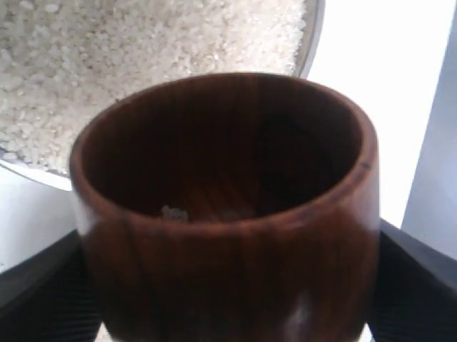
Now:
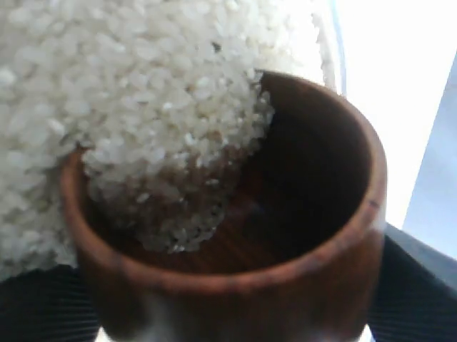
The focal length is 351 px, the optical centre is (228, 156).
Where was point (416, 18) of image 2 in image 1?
out of view
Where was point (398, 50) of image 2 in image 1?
out of view
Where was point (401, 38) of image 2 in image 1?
out of view
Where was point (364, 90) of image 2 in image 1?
out of view
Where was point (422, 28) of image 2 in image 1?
out of view
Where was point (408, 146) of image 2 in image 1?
[430, 15]
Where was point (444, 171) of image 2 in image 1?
out of view
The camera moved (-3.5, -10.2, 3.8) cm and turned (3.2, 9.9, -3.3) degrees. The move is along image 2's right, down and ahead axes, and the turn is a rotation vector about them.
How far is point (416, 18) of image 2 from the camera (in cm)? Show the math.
In image 1: out of view, so can't triangulate
Depth by eye ≈ 29.9 cm
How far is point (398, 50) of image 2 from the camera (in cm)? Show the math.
In image 1: out of view, so can't triangulate
Depth by eye ≈ 29.5 cm
